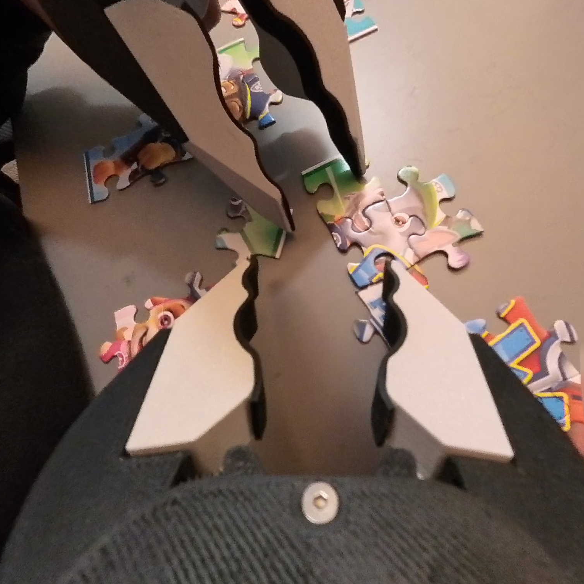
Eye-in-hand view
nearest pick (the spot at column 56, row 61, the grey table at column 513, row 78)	the grey table at column 513, row 78
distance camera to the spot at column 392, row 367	7.7 cm
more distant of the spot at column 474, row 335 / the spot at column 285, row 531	the spot at column 474, row 335
